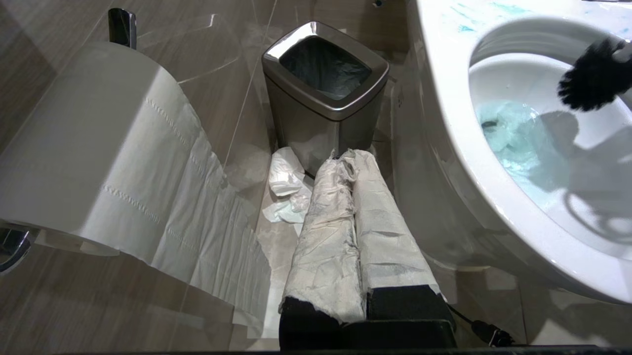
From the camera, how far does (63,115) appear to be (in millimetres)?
151

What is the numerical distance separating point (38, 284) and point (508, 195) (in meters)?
0.424

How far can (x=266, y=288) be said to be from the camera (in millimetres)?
600

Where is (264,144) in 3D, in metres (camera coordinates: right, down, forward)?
(-0.135, -0.090, 0.799)

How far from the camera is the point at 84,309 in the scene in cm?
24.6

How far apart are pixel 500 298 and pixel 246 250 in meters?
0.650

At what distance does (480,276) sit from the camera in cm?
77.4

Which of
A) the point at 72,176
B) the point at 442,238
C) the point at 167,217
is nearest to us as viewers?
the point at 72,176

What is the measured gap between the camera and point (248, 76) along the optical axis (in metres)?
0.616

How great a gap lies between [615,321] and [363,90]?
2.505 feet

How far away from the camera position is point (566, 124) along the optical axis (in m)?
0.565

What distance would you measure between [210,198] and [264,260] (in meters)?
0.311

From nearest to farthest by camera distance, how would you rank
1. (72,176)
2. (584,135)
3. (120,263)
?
(72,176), (120,263), (584,135)

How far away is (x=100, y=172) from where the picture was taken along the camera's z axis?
0.149 meters

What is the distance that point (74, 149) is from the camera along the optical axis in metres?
0.147

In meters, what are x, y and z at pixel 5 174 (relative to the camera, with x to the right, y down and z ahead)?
(-0.135, -0.003, 0.136)

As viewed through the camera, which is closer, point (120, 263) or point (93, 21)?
point (93, 21)

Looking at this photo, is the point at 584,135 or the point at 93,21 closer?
the point at 93,21

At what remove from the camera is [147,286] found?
1.075ft

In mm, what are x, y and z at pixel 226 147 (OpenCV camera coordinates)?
(-158, -57, 548)

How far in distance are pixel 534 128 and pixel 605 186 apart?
0.155 metres

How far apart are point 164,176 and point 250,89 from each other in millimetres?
485

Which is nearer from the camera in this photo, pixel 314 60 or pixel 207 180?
pixel 207 180
